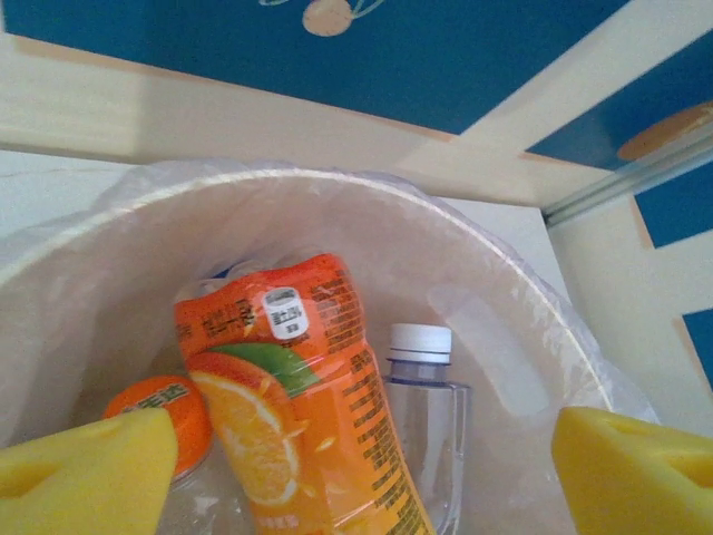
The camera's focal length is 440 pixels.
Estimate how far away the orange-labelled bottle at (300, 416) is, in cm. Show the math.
Real size ≈ 5.4 cm
Opposite edges: (222, 442), (383, 390)
Size in the image = √((383 - 222)² + (442 - 390)²) = 169 px
Distance = focal length × real size / size in the image = 440 × 5.4 / 169 = 14.1 cm
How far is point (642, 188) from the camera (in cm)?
71.9
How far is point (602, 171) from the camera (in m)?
0.709
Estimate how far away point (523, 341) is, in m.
0.206
